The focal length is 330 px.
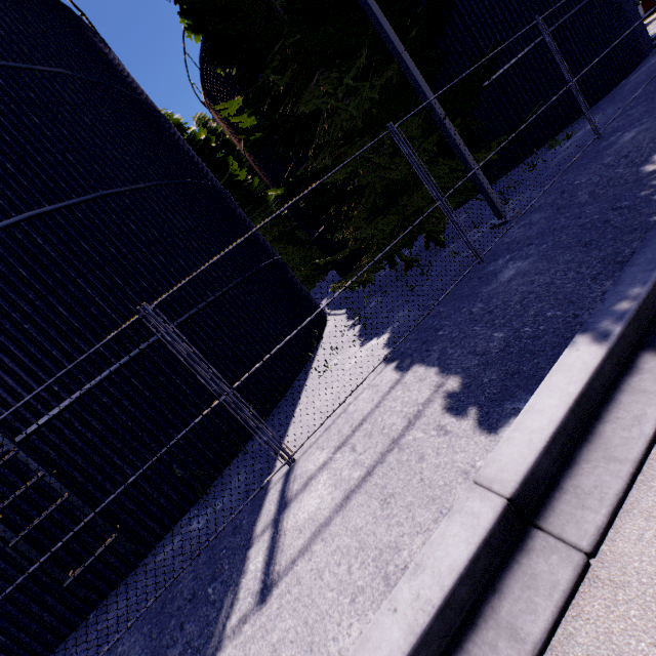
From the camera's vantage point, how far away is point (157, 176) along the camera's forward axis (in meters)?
8.42

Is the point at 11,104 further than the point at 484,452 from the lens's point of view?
Yes

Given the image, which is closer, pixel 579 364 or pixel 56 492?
pixel 579 364

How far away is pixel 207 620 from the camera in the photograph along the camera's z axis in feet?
11.9

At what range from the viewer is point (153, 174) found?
8336mm

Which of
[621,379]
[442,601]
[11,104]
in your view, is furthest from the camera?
[11,104]

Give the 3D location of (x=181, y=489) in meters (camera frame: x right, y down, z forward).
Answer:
(-2.81, 3.10, 6.30)

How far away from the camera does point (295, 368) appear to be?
8922 millimetres

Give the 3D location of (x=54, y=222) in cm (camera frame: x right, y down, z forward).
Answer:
(-523, -201, 628)

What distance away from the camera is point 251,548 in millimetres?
4090

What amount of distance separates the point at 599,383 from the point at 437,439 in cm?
168

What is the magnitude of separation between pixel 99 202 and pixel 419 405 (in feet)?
24.8

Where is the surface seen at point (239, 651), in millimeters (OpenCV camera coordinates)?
(-851, 3102, 3146)

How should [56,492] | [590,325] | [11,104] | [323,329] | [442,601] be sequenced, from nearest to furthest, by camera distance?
[442,601] → [590,325] → [56,492] → [11,104] → [323,329]

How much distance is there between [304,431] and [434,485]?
282 cm

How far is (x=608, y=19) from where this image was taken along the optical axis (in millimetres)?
11547

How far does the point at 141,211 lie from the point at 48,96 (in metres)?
2.98

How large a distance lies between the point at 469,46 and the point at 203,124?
804 inches

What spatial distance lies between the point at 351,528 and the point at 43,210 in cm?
760

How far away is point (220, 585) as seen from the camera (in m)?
3.91

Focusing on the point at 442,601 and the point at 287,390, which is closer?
the point at 442,601

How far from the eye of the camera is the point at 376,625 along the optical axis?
6.95 ft

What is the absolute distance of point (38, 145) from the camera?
6574 millimetres
